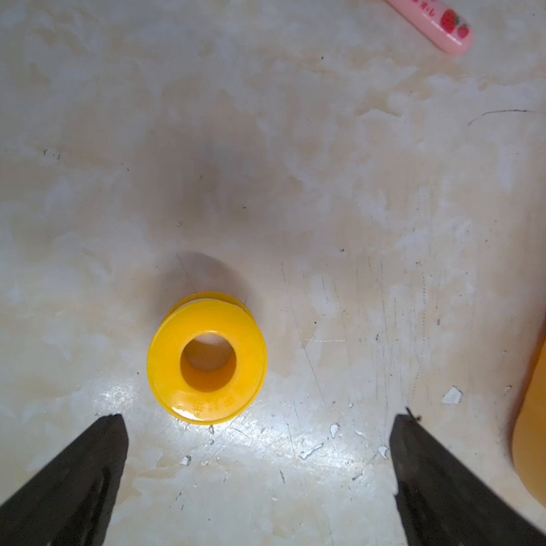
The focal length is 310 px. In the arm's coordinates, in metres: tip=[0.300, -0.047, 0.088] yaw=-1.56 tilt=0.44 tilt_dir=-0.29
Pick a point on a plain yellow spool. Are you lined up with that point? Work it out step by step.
Plain yellow spool: pixel (203, 396)
Spot straight below the gripper: (235, 370)
Gap right in the image ≈ -0.015 m
Gap up in the image ≈ -0.012 m
Image right, in the arm's axes = (cos(yaw), sin(yaw)) = (cos(-1.56), sin(-1.56)) = (0.011, -1.000)
Image up, in the arm's axes = (-sin(yaw), cos(yaw)) = (1.000, 0.011)
Move = gap right · image right + gap up · image up = -0.015 · (0.011, -1.000) + (-0.012) · (1.000, 0.011) = (-0.012, 0.015) m
Goal = tip + move = (0.300, -0.047) + (-0.012, 0.015) = (0.288, -0.032) m
Distance to move = √((-0.012)² + 0.015²) = 0.019 m
Lined up (within 0.02 m)? 0.019 < 0.02, so yes
